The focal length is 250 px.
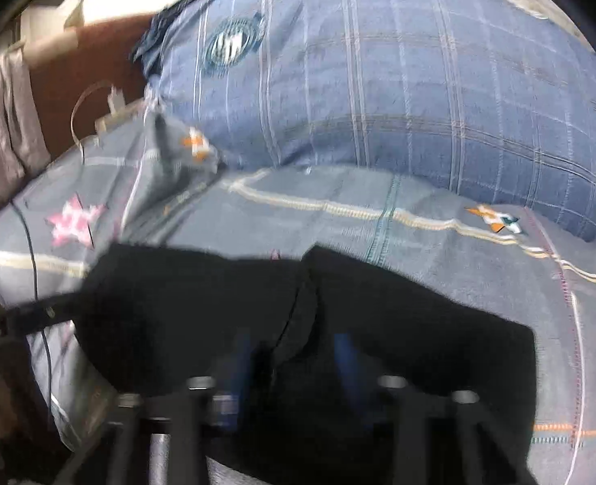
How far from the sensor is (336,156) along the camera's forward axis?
40.4 centimetres

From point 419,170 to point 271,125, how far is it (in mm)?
264

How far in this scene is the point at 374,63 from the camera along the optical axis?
1.023 feet

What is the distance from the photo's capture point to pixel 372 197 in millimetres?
302

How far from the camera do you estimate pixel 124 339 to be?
151 millimetres

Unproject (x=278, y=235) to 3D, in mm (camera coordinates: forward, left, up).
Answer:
(256, 20, 7)

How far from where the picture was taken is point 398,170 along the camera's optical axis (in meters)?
0.38

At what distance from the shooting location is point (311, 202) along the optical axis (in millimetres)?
304

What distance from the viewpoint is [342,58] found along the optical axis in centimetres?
32.5

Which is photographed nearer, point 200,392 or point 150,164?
point 200,392

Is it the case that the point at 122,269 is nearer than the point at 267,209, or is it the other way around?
the point at 122,269

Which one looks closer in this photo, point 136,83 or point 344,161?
point 344,161

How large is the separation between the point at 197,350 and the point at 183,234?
19.3cm

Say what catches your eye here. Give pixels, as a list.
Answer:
- grey cloth [1, 132]
- pants [410, 327]

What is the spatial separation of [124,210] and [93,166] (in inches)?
5.27

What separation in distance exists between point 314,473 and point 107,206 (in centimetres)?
40.5

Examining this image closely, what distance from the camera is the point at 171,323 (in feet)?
0.51

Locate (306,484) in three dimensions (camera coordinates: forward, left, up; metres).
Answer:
(0.081, -0.006, -0.120)
